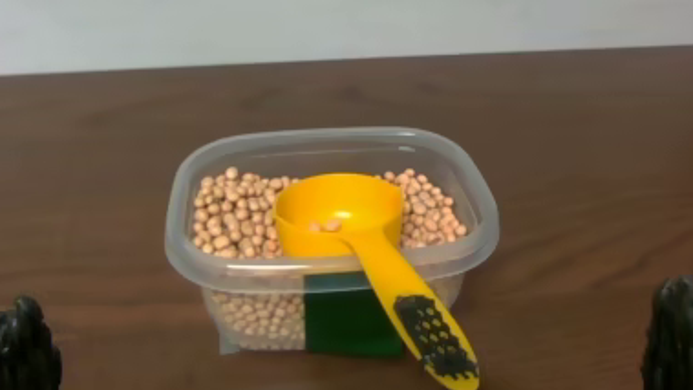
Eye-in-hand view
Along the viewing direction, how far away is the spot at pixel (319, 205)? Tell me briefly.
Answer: 0.323 m or so.
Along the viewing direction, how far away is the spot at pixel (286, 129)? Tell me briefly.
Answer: 0.506 m, roughly.
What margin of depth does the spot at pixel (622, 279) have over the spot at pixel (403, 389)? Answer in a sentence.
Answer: It's 0.067 m farther away.
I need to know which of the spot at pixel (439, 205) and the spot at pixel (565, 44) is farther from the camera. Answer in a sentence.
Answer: The spot at pixel (565, 44) is the farther one.
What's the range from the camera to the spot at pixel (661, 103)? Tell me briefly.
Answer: Maybe 0.567 m.
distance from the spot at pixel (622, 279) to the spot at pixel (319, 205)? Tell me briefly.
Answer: Looks like 0.193 m.
